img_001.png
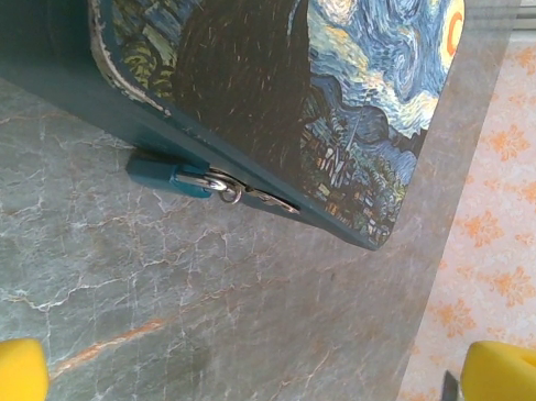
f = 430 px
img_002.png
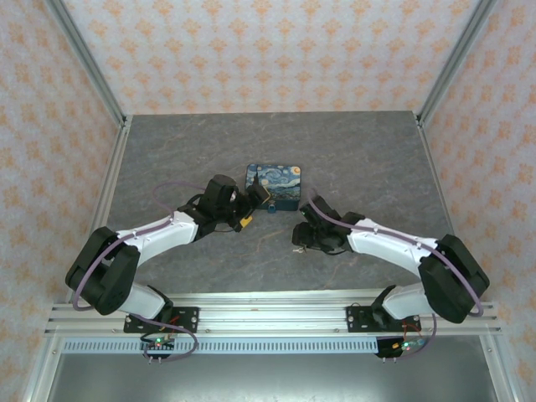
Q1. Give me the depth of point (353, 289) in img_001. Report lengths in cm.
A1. 39.3

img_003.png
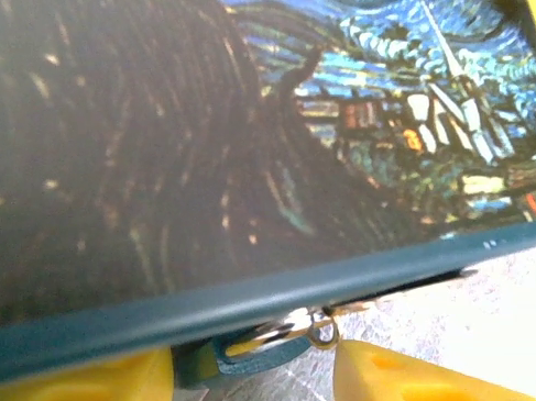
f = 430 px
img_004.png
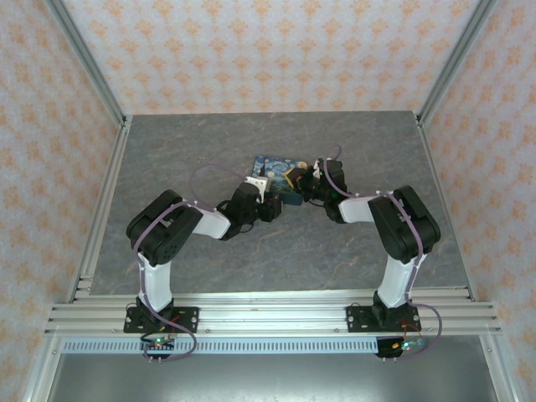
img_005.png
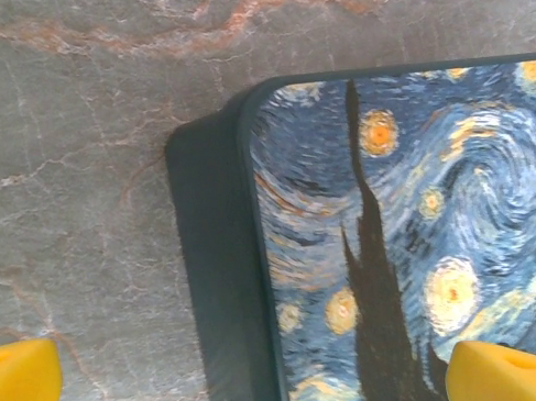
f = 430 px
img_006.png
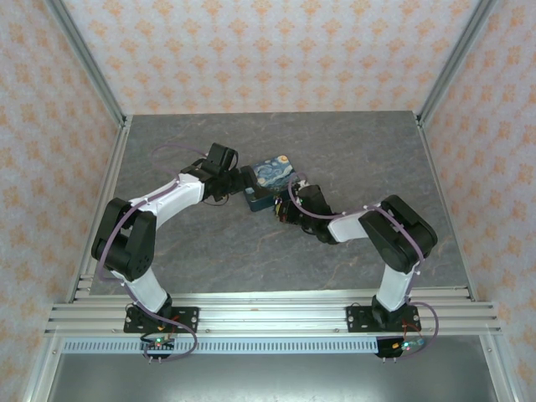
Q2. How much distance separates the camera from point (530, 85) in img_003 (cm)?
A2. 7.4

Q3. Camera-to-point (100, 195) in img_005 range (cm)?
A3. 15.3

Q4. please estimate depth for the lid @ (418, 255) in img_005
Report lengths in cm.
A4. 12.4

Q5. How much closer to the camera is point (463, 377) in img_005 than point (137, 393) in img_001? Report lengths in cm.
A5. 11.3

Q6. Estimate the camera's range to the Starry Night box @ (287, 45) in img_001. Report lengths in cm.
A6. 11.0

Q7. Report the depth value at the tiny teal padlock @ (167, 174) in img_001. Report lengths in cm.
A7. 15.5

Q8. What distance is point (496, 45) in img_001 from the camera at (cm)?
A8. 60.2

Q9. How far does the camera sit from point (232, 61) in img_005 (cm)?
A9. 17.5

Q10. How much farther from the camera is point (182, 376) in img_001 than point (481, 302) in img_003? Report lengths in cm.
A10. 7.0

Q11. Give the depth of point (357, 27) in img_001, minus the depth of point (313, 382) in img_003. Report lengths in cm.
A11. 2.1

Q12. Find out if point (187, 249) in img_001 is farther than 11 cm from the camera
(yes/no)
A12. Yes

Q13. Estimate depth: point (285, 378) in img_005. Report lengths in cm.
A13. 10.6

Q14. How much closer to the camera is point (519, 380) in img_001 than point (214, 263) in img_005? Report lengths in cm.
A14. 5.8

